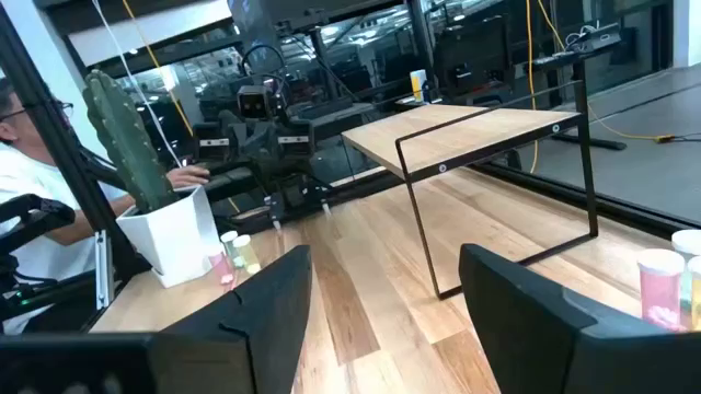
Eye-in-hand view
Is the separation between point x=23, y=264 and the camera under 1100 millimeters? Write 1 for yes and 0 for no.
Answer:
1
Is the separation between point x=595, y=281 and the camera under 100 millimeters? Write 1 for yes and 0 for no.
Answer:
0
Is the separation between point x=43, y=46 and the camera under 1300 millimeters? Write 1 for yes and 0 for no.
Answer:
0
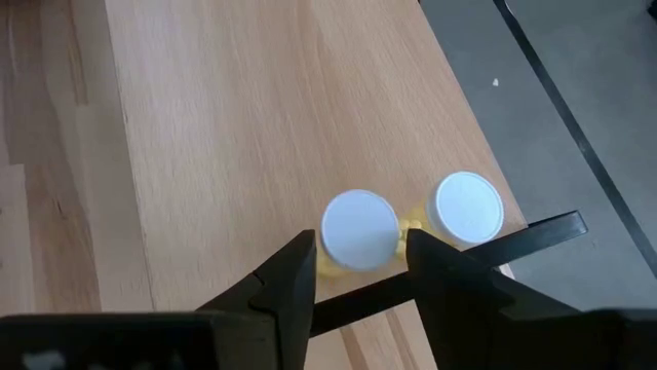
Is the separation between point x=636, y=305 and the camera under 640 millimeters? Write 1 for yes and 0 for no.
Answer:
0
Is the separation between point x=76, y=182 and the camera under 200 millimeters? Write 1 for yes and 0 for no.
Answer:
0
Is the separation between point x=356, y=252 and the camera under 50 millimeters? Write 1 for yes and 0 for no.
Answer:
0
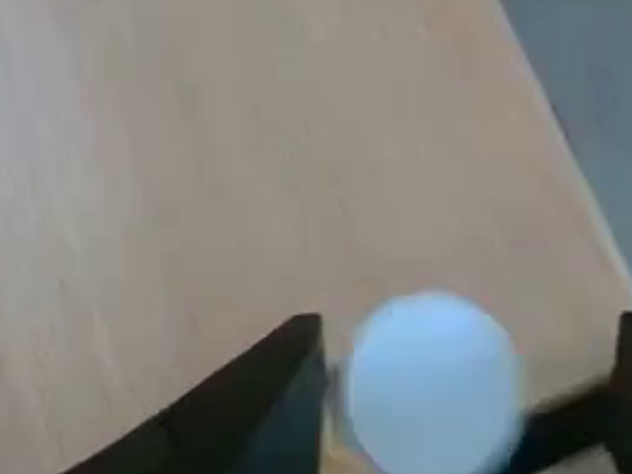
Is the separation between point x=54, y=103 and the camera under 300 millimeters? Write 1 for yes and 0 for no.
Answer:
1
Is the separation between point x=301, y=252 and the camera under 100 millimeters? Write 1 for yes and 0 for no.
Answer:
0
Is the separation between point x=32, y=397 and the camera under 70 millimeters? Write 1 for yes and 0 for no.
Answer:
0
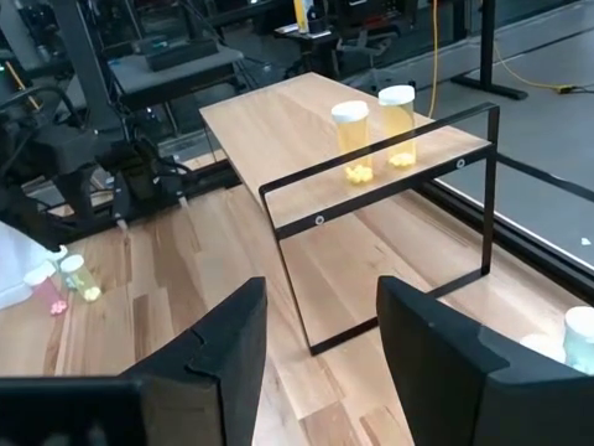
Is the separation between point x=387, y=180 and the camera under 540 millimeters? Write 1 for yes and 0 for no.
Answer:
1
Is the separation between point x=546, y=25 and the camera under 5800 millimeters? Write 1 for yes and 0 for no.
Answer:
1
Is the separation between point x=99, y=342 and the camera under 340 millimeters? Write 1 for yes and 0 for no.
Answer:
0
